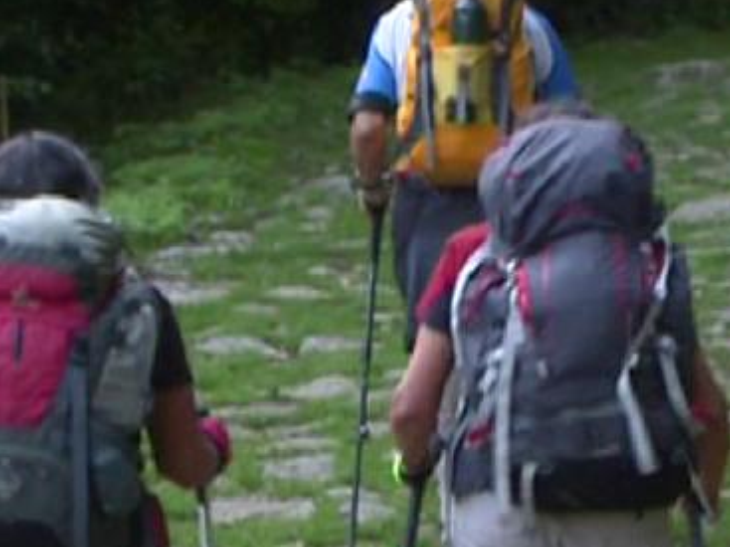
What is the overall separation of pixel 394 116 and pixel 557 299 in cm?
306

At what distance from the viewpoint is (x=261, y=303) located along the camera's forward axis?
44.3ft

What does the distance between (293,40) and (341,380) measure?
1236 centimetres

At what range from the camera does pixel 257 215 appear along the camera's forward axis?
1605 centimetres

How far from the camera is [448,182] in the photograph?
26.2 ft

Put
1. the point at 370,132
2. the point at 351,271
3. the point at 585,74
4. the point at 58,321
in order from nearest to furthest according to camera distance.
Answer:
the point at 58,321 → the point at 370,132 → the point at 351,271 → the point at 585,74

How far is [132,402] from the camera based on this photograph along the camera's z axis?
5.31m

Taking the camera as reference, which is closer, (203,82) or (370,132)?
(370,132)

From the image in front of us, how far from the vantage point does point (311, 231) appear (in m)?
15.4

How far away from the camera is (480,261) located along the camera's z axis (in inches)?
218

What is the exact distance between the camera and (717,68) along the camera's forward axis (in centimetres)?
2085

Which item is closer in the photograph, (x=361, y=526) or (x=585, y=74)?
(x=361, y=526)

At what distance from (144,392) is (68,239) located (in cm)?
30

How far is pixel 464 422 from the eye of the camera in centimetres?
547

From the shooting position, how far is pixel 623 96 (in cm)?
2003

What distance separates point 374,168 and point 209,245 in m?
6.77

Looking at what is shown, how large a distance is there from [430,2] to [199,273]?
6.38 m

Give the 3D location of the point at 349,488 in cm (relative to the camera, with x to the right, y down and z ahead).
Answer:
(-5, 72, 1017)

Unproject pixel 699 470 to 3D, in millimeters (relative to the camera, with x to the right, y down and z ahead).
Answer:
(618, 364, 5576)

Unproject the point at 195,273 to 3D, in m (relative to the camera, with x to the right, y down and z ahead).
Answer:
(-0.80, 0.00, 14.33)

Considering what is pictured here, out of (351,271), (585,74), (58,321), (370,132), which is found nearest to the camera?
(58,321)

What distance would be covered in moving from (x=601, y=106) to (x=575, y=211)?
14.3 m

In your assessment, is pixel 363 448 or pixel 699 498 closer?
pixel 699 498
